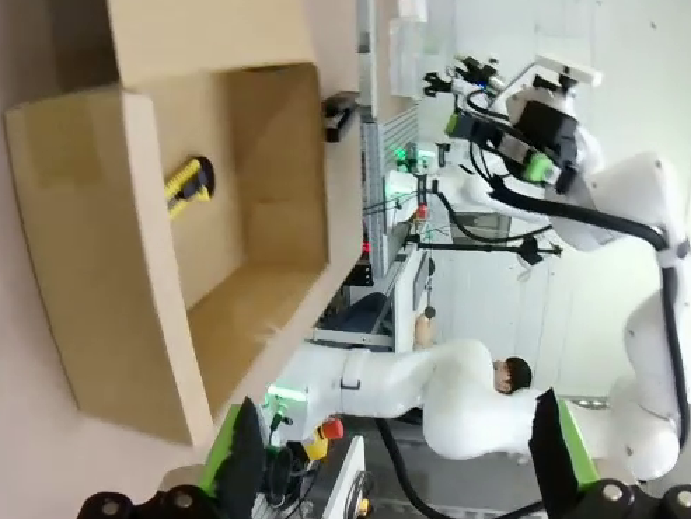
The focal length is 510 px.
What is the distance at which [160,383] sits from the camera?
0.239 metres

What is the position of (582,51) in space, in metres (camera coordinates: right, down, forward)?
(1.378, -1.222, 2.577)

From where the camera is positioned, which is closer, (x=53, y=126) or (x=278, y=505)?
(x=53, y=126)

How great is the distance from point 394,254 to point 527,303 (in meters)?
1.720

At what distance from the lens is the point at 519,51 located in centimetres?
267.6

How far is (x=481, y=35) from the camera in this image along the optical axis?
2692mm

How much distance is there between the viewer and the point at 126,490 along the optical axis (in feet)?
1.035

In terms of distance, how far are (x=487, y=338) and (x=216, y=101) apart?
11.277 ft

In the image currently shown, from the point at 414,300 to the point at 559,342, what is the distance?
1.738 meters

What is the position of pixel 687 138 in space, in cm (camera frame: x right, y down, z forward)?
(213.9, -76.1, 261.6)

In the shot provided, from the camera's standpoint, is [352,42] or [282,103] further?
[352,42]

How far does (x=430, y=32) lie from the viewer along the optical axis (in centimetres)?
275.8

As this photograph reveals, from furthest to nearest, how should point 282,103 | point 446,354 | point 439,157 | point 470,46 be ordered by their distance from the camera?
point 470,46 → point 439,157 → point 446,354 → point 282,103

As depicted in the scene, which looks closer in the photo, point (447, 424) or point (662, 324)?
point (662, 324)

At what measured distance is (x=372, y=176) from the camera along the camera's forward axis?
1728 mm

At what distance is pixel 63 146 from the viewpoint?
0.204m

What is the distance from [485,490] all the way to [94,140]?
331.5cm

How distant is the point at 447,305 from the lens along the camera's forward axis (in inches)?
138.89

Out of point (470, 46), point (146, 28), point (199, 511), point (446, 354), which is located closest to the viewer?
point (199, 511)

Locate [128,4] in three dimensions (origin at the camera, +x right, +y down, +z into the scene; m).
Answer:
(-0.092, -0.106, 0.181)

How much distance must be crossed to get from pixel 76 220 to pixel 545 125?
0.468m

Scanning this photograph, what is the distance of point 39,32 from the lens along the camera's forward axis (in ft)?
0.727

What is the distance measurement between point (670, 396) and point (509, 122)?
0.425 metres
